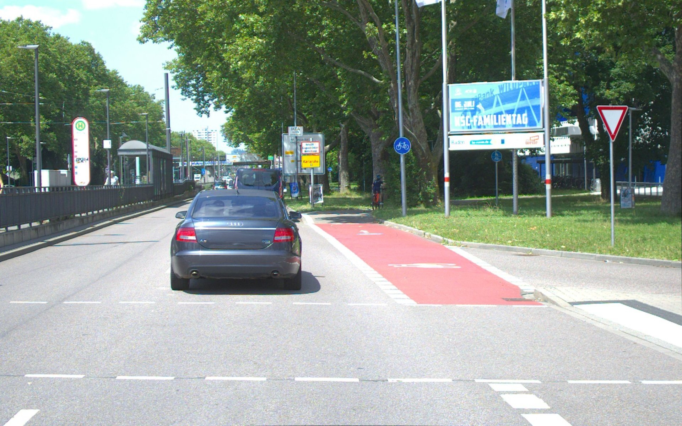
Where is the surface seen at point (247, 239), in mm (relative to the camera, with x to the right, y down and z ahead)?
(-1183, 399, 15761)

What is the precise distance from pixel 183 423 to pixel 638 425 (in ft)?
9.53

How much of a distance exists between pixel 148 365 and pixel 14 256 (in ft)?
44.8

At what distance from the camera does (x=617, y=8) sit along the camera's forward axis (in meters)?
31.0

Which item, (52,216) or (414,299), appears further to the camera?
(52,216)

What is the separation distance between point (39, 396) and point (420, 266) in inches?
553

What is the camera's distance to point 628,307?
49.4ft

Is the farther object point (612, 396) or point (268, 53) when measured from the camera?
point (268, 53)

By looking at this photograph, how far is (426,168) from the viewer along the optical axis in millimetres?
49271

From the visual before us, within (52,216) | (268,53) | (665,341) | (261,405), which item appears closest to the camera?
(261,405)

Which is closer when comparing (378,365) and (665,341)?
(378,365)

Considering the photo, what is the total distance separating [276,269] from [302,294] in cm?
63

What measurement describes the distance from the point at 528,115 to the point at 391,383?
2953cm

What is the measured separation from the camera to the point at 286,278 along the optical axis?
640 inches

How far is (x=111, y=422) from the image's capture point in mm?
7604

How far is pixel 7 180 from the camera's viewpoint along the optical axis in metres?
30.4

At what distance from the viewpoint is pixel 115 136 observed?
47.1 metres

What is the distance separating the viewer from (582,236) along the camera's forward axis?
27.5 meters

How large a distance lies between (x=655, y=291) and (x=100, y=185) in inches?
999

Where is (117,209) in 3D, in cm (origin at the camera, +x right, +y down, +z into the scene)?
(-783, 5, 4301)

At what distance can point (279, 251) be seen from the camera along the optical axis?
1598 cm

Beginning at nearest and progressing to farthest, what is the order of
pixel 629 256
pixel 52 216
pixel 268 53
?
pixel 629 256 < pixel 52 216 < pixel 268 53

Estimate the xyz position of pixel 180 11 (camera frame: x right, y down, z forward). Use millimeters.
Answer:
(-8549, -10603, 65914)
